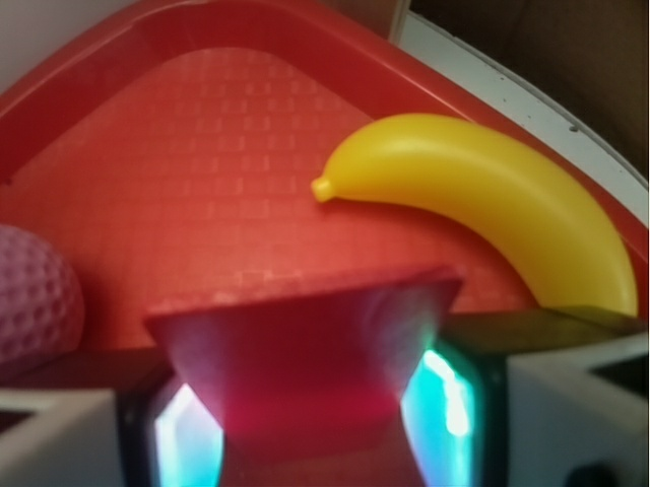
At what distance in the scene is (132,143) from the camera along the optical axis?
11.0 centimetres

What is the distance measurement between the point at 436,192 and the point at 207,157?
0.071 metres

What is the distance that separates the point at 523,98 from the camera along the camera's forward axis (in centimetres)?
12.6

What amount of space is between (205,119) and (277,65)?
0.117 feet

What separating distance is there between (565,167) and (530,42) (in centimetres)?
7.2

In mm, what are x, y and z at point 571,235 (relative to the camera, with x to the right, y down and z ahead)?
(61, -3, 73)

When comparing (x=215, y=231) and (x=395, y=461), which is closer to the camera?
(x=395, y=461)

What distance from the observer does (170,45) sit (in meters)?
0.121

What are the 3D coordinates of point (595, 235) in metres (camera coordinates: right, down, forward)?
(0.066, -0.003, 0.072)

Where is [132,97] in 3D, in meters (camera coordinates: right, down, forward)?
(-0.064, -0.055, 0.118)

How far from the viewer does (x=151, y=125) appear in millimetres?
113

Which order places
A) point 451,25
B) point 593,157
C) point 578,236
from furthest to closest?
1. point 451,25
2. point 593,157
3. point 578,236

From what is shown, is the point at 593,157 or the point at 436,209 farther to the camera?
the point at 593,157

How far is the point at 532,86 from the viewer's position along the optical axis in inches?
4.96

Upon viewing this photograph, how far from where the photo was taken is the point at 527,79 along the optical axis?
0.130 m

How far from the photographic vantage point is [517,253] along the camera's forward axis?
8.3cm

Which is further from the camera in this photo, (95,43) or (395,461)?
(95,43)

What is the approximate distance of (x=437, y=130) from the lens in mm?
82

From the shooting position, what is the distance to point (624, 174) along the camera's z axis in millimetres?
114

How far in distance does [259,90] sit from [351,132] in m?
0.037

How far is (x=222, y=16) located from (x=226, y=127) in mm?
46

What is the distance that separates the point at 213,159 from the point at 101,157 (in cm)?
3.8

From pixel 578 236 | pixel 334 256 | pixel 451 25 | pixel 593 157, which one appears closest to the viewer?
pixel 578 236
